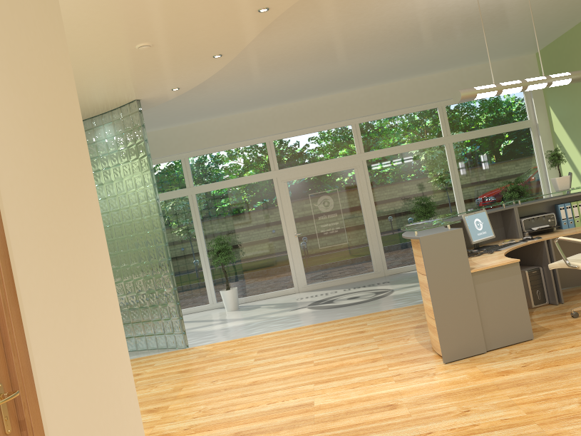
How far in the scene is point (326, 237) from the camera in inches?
469

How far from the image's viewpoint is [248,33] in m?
6.40

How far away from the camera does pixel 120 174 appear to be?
28.7 feet

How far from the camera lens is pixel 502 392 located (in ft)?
14.1

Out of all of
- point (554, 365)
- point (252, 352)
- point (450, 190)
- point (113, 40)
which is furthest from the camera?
point (450, 190)

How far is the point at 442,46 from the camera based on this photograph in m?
9.44

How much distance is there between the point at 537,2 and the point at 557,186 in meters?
2.49

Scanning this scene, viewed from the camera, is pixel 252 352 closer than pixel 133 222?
Yes

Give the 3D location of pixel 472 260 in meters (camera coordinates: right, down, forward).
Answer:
(1.71, 0.40, 5.95)

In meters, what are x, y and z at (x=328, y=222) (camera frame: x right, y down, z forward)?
(0.72, 0.09, 11.90)

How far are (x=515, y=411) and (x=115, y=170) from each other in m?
6.46

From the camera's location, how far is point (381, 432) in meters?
4.01

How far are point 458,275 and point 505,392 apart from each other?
122 centimetres

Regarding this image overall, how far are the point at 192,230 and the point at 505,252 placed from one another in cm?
710

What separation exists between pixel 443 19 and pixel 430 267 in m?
4.03

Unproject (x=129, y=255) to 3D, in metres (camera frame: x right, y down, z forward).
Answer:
(-2.25, 0.52, 8.82)

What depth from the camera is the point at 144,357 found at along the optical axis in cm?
829

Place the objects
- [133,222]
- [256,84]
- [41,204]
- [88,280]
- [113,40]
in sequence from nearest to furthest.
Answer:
[41,204] < [88,280] < [113,40] < [133,222] < [256,84]

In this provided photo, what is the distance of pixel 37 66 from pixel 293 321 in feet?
21.6

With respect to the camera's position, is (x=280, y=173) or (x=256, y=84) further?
(x=280, y=173)

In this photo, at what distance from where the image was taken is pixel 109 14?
5152 millimetres

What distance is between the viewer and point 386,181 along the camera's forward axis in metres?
11.9

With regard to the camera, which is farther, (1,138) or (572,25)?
(572,25)
